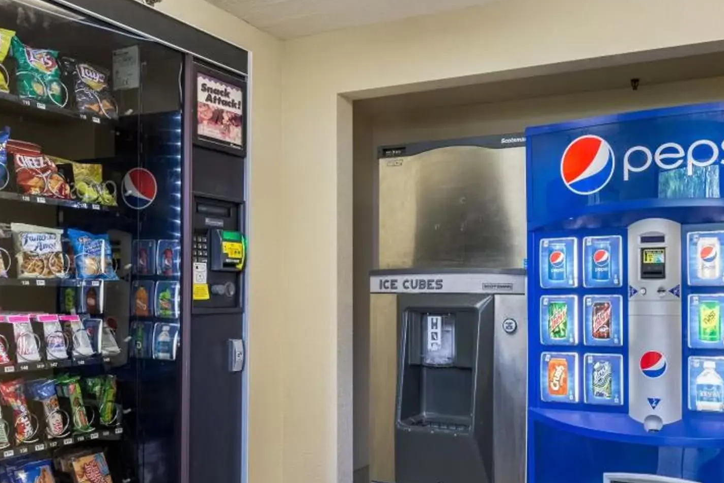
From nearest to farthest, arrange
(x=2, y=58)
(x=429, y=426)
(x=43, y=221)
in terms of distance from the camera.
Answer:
(x=2, y=58)
(x=43, y=221)
(x=429, y=426)

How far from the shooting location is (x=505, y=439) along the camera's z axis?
3.01 metres

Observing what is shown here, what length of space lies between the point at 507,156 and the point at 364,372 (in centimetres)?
202

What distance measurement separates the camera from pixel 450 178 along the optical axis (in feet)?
11.0

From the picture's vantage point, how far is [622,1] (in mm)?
2898

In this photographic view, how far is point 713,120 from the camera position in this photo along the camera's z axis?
2.45 metres

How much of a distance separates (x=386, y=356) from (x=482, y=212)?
88cm

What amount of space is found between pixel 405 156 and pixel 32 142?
1662 millimetres

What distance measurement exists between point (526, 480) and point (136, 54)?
89.3 inches

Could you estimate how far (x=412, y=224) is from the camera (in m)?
3.45

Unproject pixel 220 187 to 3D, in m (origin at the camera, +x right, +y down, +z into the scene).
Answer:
(-0.42, -0.16, 2.21)

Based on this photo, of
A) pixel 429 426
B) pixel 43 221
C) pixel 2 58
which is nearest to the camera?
pixel 2 58

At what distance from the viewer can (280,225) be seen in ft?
12.6

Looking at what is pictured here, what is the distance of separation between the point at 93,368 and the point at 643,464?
2.02m

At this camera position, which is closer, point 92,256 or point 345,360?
point 92,256

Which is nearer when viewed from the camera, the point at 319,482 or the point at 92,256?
the point at 92,256

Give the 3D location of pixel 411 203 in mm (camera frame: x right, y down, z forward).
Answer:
(278, -189, 3459)

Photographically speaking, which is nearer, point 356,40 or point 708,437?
point 708,437

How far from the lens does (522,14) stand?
316cm

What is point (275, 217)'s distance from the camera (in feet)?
12.5

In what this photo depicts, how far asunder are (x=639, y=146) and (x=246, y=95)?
4.93ft

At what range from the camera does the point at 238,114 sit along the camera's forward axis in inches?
90.1

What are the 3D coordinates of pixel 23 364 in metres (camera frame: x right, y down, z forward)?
(-0.87, 0.34, 1.94)
